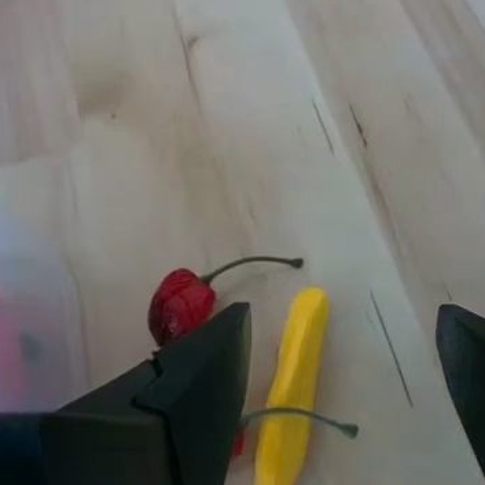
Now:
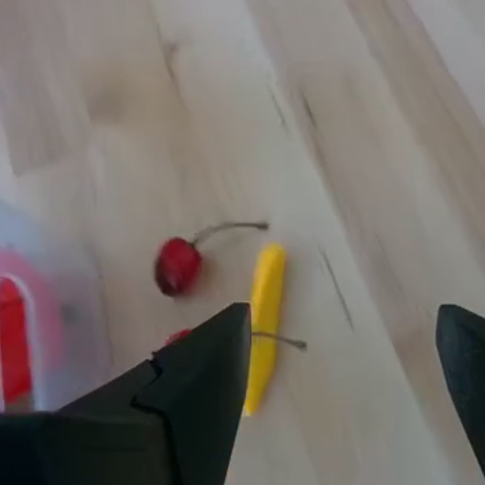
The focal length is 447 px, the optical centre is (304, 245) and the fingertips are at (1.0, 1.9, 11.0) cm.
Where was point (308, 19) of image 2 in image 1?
[361, 26]
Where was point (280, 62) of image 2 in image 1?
[326, 71]
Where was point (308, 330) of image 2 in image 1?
[356, 405]
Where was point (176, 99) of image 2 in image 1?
[193, 101]
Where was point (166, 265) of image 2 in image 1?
[169, 306]
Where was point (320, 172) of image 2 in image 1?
[373, 202]
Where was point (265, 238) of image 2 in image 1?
[300, 278]
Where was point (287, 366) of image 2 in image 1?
[328, 454]
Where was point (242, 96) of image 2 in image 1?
[277, 105]
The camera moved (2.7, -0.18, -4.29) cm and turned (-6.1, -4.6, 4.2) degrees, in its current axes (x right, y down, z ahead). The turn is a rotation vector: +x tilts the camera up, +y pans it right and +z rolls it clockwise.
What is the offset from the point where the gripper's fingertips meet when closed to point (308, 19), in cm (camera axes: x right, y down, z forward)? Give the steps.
In image 1: (361, 26)
Lens distortion: small
With the camera's turn undone = (361, 26) rotated by (6.1, 4.6, -4.2) degrees = (383, -45)
Disparity in x = 383 - 308 = 75 px
Pixels from centre = 383 - 304 = 79 px
Depth = (focal length * move right - pixels from centre * move ahead) / disparity = (447 * 2.7 - 79 * (-4.29)) / 75 = (1206.9 - (-338.91)) / 75 = 1545.81 / 75 = 20.6 cm
Right of the camera = (x - centre x) * depth / focal length = (308 - 304) * 20.6 / 447 = 0.2 cm
Down from the camera = (y - centre y) * depth / focal length = (19 - 245) * 20.6 / 447 = -10.4 cm
From the fingertips = (right, down, depth) - fingertips = (0.2, -10.4, 20.6) - (1.0, 1.9, 11.0) = (-0.8, -12.3, 9.6) cm
Between the fingers? no
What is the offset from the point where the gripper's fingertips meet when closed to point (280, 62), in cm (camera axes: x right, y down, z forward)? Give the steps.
In image 1: (326, 71)
Lens distortion: small
With the camera's turn undone = (326, 71) rotated by (6.1, 4.6, -4.2) degrees = (349, 10)
Disparity in x = 349 - 280 = 69 px
Pixels from centre = 349 - 304 = 45 px
Depth = (focal length * move right - pixels from centre * move ahead) / disparity = (447 * 2.7 - 45 * (-4.29)) / 69 = (1206.9 - (-193.05)) / 69 = 1399.95 / 69 = 20.3 cm
Right of the camera = (x - centre x) * depth / focal length = (280 - 304) * 20.3 / 447 = -1.1 cm
Down from the camera = (y - centre y) * depth / focal length = (62 - 245) * 20.3 / 447 = -8.3 cm
From the fingertips = (right, down, depth) - fingertips = (-1.1, -8.3, 20.3) - (1.0, 1.9, 11.0) = (-2.1, -10.2, 9.3) cm
Between the fingers? no
